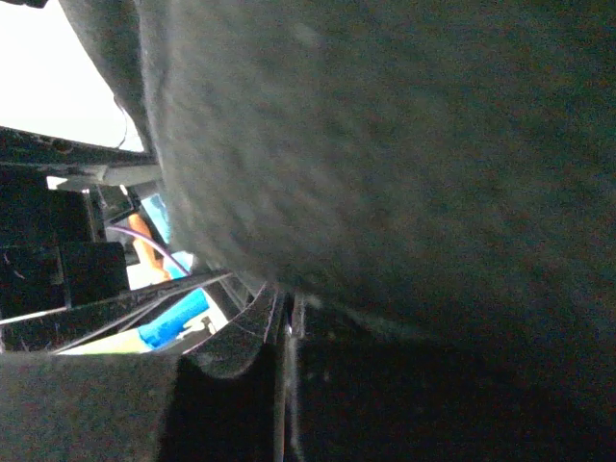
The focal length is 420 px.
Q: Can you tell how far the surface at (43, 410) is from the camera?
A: 31 millimeters.
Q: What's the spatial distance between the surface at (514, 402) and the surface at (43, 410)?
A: 35 millimeters.
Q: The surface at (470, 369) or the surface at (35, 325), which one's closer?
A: The surface at (470, 369).
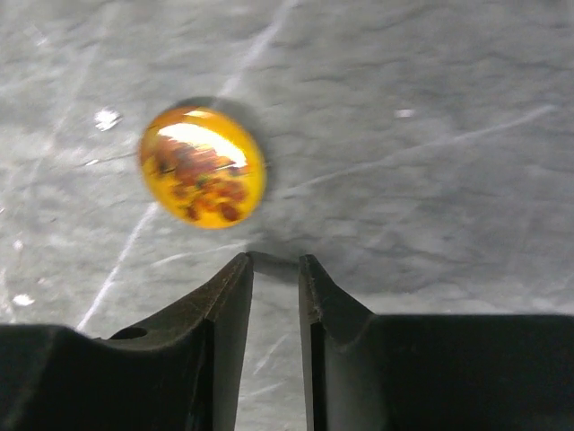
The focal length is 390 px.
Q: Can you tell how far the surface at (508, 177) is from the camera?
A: 133 millimeters.
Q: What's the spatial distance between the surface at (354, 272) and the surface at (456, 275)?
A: 40 millimeters.
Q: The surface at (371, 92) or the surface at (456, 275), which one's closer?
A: The surface at (371, 92).
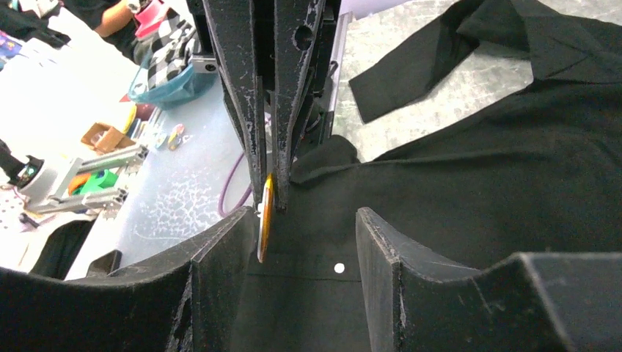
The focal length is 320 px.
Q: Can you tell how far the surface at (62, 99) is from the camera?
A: 2223 millimeters.
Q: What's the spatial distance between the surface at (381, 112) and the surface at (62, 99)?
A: 2606 millimeters.
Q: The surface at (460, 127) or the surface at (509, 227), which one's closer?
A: The surface at (509, 227).
